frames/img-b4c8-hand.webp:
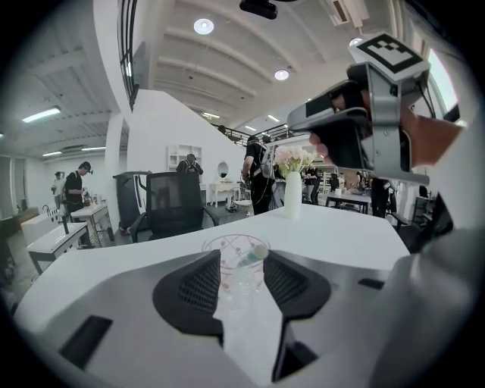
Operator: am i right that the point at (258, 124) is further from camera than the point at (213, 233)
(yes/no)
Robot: yes
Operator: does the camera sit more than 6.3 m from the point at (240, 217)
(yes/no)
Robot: no
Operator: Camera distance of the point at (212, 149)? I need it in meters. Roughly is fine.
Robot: Estimated at 3.9 m.
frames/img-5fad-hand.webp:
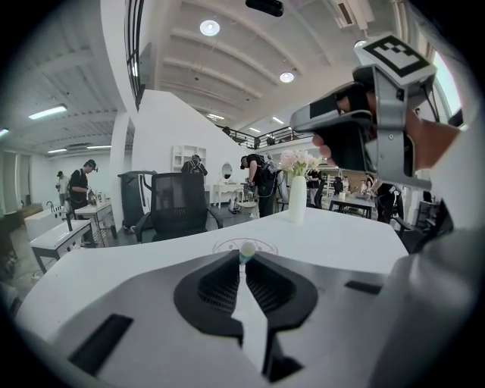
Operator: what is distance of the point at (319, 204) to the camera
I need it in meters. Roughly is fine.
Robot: 2.2 m.
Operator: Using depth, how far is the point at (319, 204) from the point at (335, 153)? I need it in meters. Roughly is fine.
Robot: About 2.5 m.
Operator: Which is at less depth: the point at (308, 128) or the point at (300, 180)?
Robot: The point at (308, 128), I think.
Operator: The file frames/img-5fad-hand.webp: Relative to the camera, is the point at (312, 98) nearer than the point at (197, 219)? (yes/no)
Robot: no
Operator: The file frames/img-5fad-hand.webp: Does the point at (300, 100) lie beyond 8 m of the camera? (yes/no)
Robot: no
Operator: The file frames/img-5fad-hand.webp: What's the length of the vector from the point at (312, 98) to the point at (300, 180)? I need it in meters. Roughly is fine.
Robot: Roughly 6.8 m.
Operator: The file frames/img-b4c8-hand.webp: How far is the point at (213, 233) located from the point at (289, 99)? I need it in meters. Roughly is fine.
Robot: 7.5 m or so.
